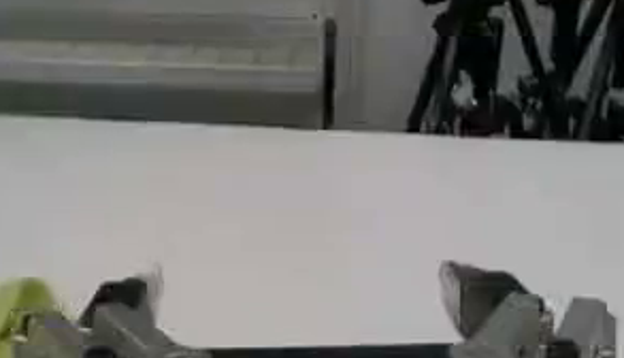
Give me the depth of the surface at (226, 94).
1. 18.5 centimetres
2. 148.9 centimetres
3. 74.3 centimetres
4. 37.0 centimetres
2

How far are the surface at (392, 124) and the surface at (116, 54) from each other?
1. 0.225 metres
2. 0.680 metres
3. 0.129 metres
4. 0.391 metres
2

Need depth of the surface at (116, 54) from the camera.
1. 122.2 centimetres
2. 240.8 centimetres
1

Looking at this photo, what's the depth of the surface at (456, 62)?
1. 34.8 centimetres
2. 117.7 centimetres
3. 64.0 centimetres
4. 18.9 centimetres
2

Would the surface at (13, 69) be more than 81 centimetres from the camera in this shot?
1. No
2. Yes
2

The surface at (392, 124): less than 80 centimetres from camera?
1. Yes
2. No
2

